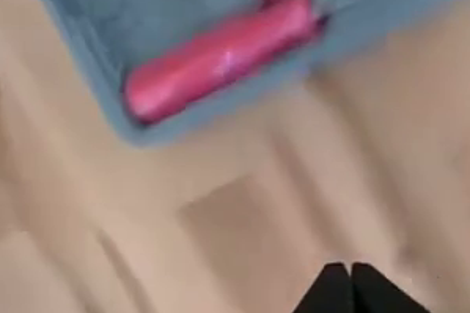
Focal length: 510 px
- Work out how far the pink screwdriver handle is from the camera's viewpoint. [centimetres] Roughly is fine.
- 21 cm
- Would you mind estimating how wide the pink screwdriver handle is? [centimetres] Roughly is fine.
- 2 cm
